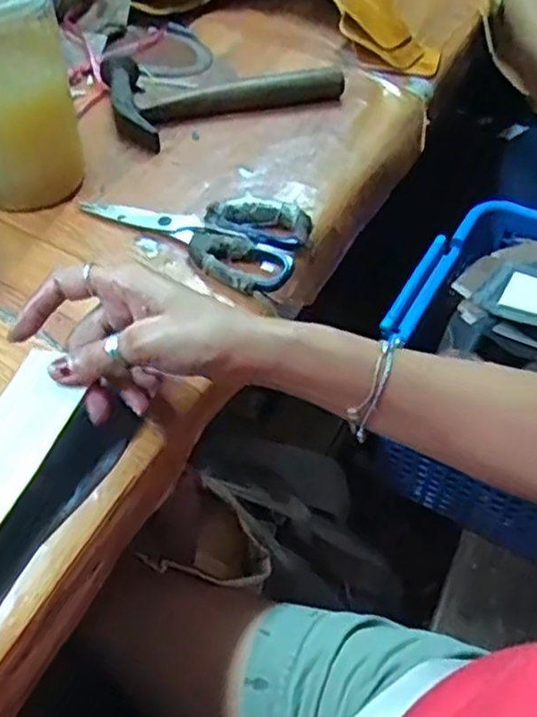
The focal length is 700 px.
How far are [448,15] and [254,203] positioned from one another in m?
0.463

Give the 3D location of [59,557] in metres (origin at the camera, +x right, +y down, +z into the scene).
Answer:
(-0.116, 0.110, 0.388)

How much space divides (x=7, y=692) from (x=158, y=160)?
1.398ft

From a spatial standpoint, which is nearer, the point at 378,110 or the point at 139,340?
the point at 139,340

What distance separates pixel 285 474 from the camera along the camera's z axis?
0.874 meters

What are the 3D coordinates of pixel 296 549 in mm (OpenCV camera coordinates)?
(29, 197, 725)

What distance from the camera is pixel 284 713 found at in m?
0.503

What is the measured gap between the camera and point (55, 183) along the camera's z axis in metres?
0.555

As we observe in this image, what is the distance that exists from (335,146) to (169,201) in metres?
0.160

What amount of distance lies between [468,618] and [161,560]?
0.288 m

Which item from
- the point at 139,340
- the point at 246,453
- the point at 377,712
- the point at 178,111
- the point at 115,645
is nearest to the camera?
the point at 139,340

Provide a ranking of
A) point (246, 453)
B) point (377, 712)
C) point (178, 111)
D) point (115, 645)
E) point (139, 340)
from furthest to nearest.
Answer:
1. point (246, 453)
2. point (178, 111)
3. point (115, 645)
4. point (377, 712)
5. point (139, 340)

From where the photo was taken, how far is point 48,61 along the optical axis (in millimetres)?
506

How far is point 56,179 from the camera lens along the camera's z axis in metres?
0.554

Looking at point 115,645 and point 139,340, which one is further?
point 115,645

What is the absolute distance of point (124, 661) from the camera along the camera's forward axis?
58.3 centimetres

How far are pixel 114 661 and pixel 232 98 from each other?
502mm

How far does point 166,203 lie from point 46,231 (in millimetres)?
101

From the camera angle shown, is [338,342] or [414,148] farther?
[414,148]

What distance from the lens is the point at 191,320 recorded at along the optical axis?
0.386 meters

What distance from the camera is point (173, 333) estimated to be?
38.3 centimetres

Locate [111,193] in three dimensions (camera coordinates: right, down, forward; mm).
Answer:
(-136, -143, 608)

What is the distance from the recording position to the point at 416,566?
1.139m
